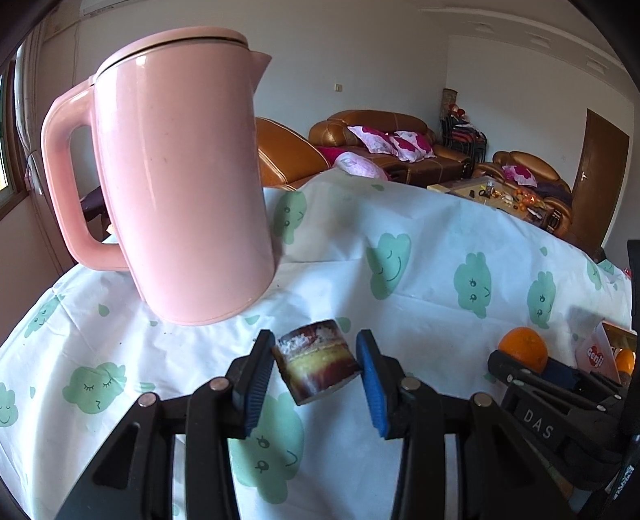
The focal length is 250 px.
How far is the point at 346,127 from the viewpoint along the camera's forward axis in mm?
2214

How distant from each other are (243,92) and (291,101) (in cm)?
242.7

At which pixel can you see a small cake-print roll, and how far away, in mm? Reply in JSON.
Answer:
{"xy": [316, 360], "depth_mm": 92}

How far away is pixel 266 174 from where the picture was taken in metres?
0.97

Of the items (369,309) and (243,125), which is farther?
(369,309)

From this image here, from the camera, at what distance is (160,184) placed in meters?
0.13

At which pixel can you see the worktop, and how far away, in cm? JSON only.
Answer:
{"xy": [424, 280], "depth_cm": 21.6}

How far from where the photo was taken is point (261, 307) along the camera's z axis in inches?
7.75

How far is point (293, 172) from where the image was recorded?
3.125 feet

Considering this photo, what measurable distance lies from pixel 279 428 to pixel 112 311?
18.5 cm

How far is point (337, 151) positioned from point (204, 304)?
4.209ft

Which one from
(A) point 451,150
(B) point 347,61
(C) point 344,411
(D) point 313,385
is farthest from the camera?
(A) point 451,150

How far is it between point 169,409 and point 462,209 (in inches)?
11.23

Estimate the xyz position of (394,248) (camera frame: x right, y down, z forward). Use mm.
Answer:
(69, -11, 223)

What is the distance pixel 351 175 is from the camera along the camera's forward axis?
10.22 inches

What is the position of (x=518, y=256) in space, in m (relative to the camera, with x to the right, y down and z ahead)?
(0.214, -0.007, 0.204)

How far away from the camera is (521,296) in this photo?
0.19m

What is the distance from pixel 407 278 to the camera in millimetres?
216

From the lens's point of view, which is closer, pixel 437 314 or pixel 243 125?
pixel 243 125
